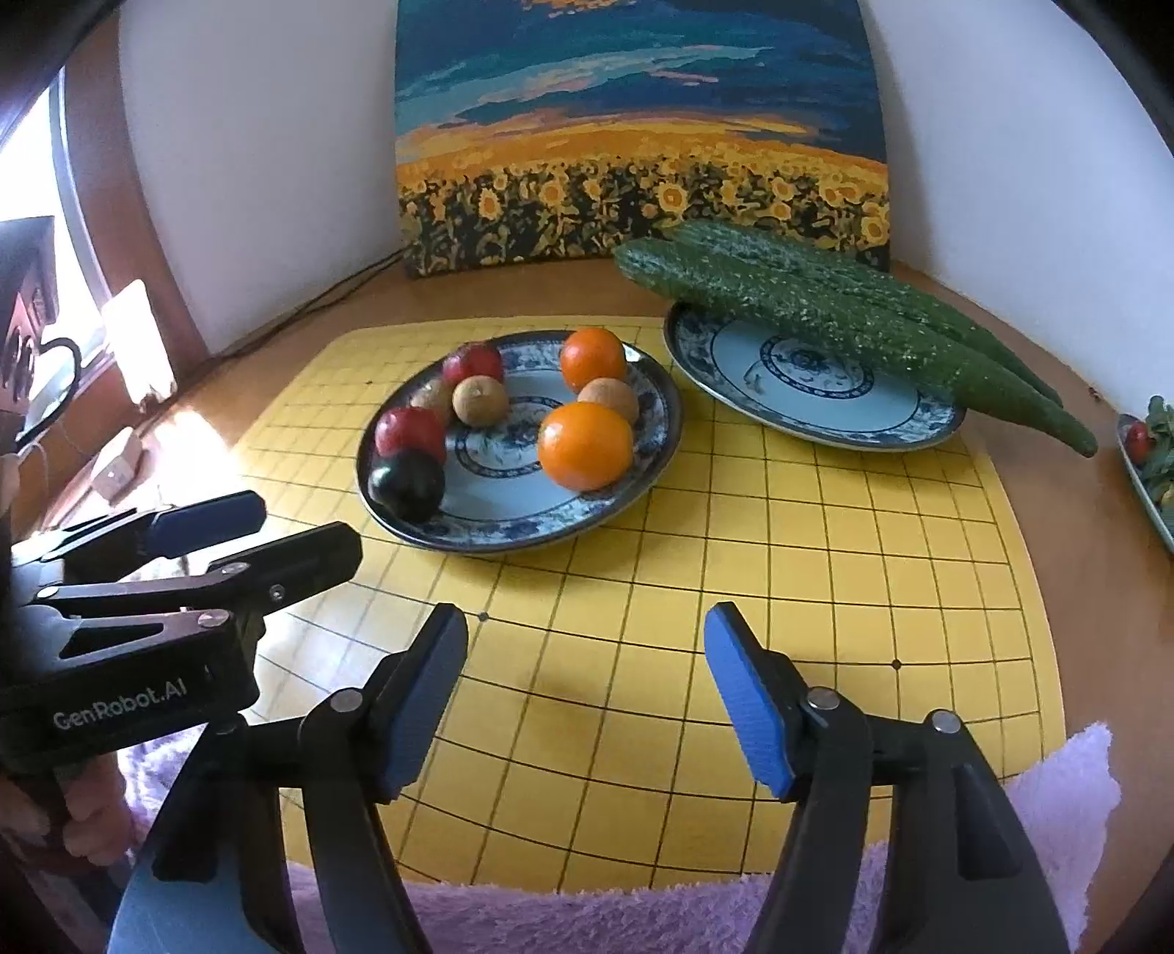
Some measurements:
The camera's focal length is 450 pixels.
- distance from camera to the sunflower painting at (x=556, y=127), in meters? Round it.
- about 0.32 meters
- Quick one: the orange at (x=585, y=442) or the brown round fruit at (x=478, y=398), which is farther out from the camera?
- the brown round fruit
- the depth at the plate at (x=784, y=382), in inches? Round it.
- about 8 inches
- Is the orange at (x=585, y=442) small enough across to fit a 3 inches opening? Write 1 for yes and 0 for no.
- 1
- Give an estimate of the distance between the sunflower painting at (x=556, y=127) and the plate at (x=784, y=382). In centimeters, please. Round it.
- about 33 centimeters
